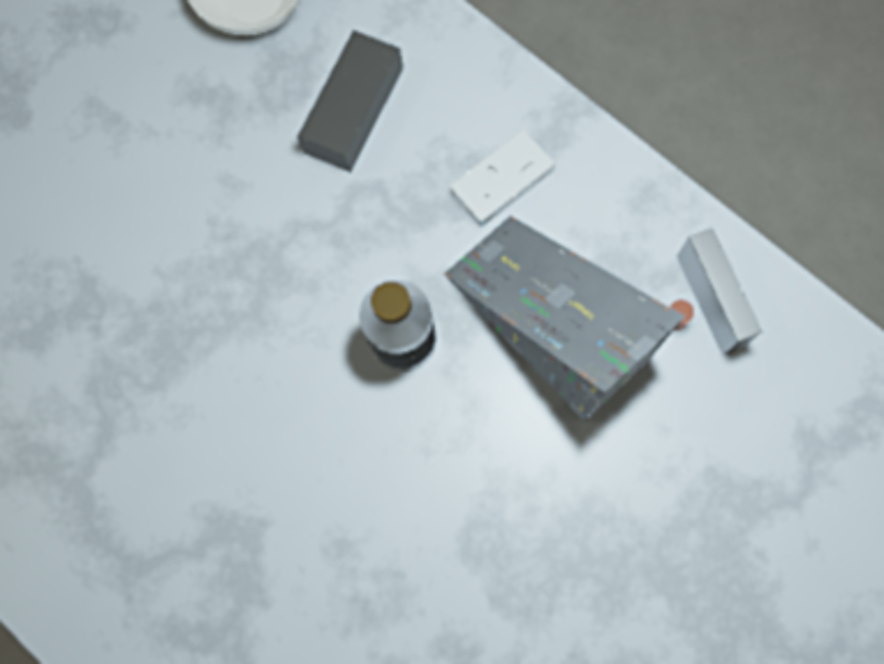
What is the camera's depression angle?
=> 74°
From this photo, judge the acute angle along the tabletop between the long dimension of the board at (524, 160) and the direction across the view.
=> 39°
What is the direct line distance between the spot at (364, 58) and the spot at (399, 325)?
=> 279 mm
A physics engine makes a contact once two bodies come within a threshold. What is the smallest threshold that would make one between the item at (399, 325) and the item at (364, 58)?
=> 138 mm
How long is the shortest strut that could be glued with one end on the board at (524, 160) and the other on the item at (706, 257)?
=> 135 mm
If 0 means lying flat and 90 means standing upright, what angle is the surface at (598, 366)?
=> 34°
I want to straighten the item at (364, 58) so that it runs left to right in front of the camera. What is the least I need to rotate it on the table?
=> 66°
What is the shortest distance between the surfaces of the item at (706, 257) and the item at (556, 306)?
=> 56 mm
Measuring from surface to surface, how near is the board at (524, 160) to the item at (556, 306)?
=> 7 mm
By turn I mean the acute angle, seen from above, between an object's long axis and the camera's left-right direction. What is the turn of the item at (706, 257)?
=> 69°
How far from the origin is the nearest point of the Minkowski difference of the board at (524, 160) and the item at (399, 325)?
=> 96 mm
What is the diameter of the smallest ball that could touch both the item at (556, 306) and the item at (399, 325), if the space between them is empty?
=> 37 mm
